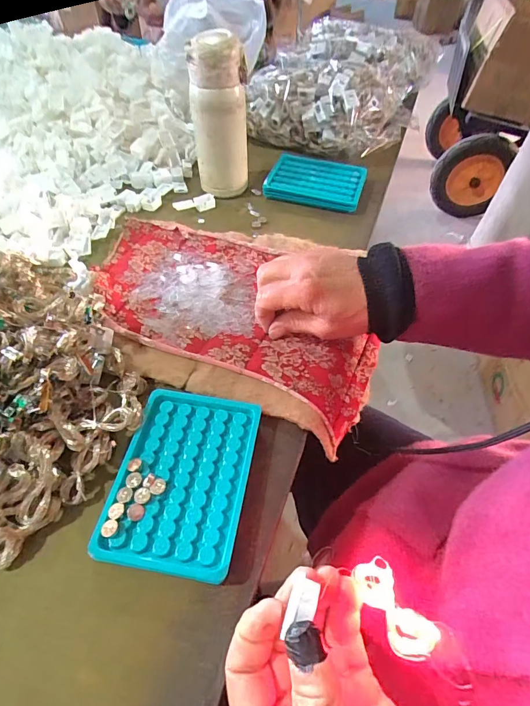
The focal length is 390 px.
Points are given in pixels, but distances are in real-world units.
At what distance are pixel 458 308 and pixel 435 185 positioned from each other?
1441mm

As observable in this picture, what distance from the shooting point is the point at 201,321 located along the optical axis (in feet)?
1.283

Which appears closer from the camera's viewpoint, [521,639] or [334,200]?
[521,639]

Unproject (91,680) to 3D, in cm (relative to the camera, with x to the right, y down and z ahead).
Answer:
(-10.3, 19.4, 22.8)

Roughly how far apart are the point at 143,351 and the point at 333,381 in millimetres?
182

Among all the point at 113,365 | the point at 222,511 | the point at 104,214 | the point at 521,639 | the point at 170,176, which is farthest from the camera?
the point at 170,176

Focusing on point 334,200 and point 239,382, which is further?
point 334,200

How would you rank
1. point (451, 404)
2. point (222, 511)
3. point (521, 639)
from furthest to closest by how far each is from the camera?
point (451, 404)
point (222, 511)
point (521, 639)

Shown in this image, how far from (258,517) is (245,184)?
0.435 m

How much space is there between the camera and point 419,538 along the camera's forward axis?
0.336 meters

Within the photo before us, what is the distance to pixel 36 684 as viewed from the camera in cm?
22.8

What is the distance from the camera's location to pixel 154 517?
0.273 meters

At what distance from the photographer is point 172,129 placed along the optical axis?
1.935 ft

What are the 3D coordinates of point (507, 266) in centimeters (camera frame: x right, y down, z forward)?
(19.8, -7.0, 31.3)

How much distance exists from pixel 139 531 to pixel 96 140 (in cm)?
54.8

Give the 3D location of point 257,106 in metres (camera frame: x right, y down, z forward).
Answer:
(-0.011, -0.383, 0.601)

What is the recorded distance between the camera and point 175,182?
0.555 m

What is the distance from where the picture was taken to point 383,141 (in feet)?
1.964

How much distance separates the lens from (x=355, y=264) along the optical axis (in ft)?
1.094

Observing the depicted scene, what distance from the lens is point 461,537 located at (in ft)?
0.895

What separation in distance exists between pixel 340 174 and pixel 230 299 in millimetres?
270

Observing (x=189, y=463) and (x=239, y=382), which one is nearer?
(x=189, y=463)

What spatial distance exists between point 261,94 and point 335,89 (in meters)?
0.125
